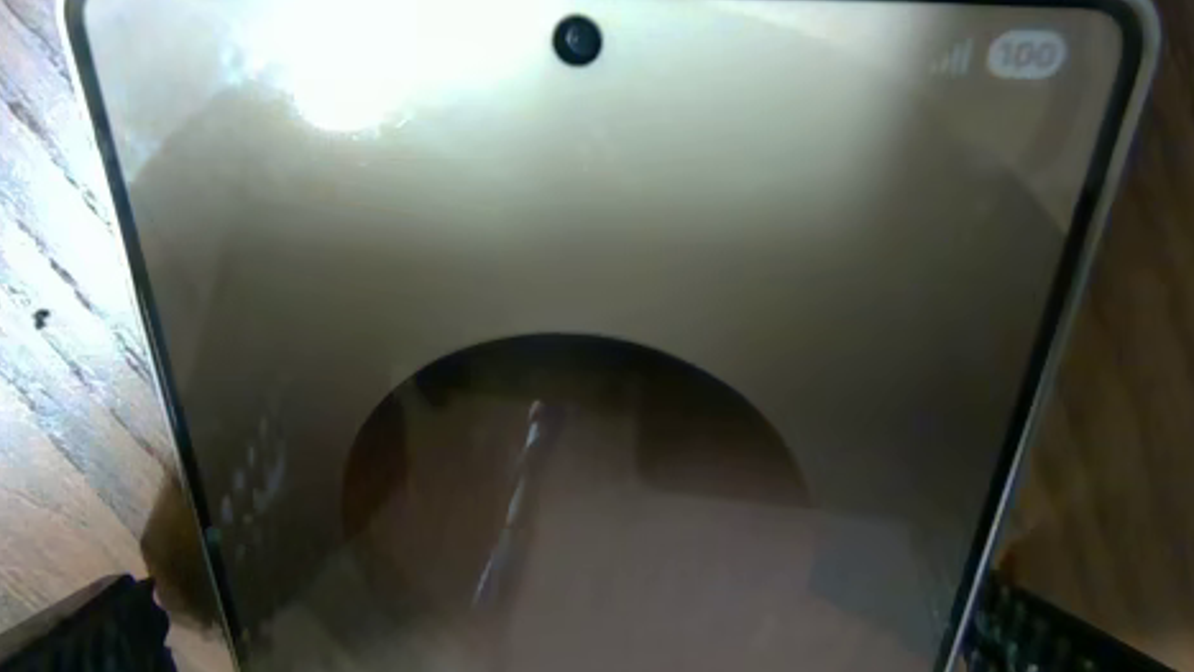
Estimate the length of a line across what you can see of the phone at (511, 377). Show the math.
Actual size ~ 8.3 cm
Opposite edges: (157, 371), (1044, 388)
Size in the image = sqrt((1044 - 157)**2 + (388 - 371)**2) = 887 px
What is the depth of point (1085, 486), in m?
0.083
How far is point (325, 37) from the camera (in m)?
0.063
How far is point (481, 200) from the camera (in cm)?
6.9
